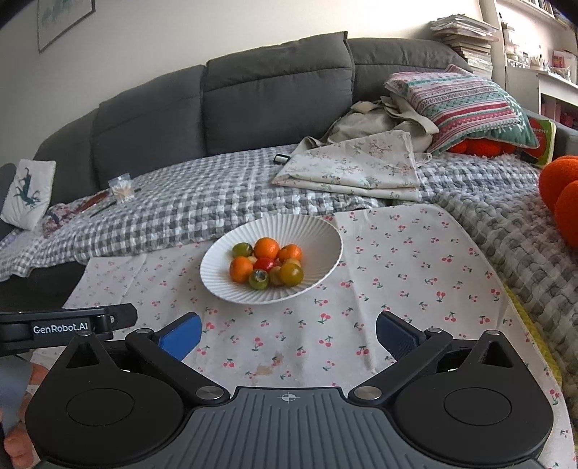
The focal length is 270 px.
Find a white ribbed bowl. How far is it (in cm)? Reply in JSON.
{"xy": [320, 243], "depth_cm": 41.5}
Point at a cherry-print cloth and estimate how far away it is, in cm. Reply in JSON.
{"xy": [410, 262], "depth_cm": 36.8}
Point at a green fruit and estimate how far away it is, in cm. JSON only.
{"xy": [259, 277], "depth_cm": 35.5}
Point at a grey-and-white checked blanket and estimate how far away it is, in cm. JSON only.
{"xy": [510, 223], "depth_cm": 30.2}
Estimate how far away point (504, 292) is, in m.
0.257
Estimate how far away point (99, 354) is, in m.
0.063
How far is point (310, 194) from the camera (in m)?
0.529
